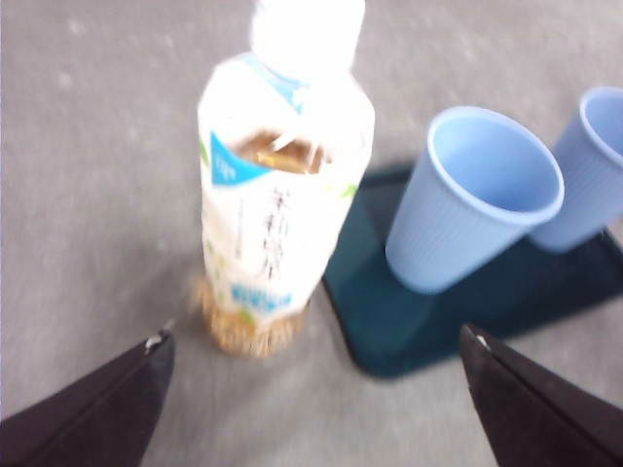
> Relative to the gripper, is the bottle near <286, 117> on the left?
Yes
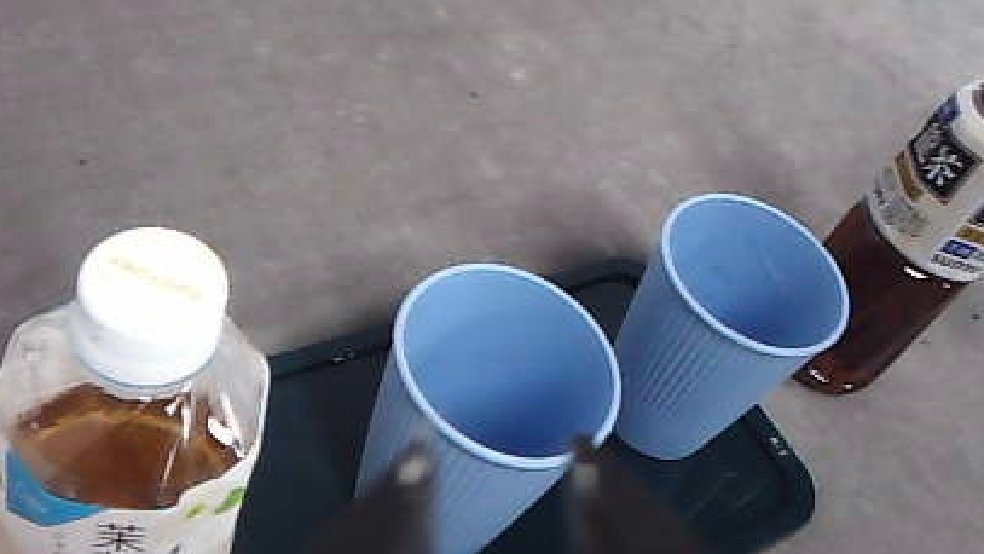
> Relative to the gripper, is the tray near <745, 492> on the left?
No
